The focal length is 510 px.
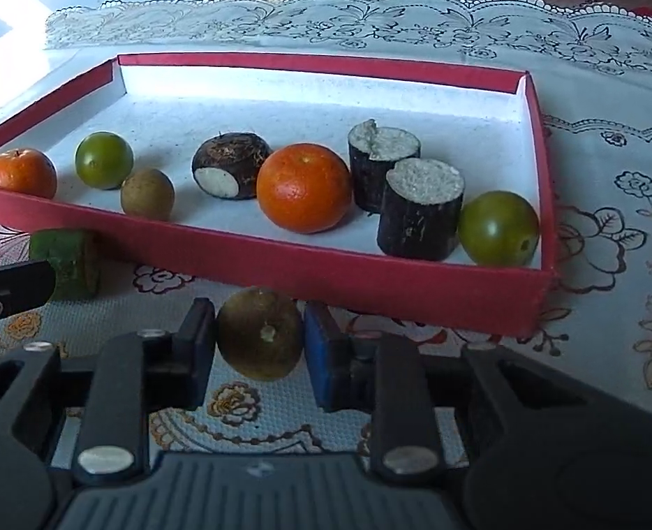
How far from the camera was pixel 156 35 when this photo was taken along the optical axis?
1.752 ft

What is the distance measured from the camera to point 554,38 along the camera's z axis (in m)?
0.47

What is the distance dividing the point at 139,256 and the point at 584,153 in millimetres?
256

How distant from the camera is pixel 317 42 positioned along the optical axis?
46.3 cm

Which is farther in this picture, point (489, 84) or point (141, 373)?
point (489, 84)

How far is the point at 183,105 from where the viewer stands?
14.24 inches

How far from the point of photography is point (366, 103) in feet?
1.10

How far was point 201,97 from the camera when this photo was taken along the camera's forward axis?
369mm

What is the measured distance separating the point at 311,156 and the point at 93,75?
9.21 inches

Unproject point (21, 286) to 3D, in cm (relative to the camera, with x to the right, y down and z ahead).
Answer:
(-10.7, 1.1, 16.3)

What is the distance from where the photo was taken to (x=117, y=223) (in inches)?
7.99

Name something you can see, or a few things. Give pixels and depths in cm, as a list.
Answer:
- small brown round fruit (262, 332): 13.4 cm
- red tray (344, 274): 18.6 cm

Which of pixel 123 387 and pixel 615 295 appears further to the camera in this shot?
pixel 615 295

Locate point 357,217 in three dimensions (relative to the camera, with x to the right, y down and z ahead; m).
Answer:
(0.015, -0.022, 0.246)

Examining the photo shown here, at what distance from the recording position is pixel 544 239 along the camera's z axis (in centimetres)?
19.2

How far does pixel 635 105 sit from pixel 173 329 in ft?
1.16

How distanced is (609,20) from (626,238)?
419 millimetres

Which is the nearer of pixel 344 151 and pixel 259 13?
pixel 344 151
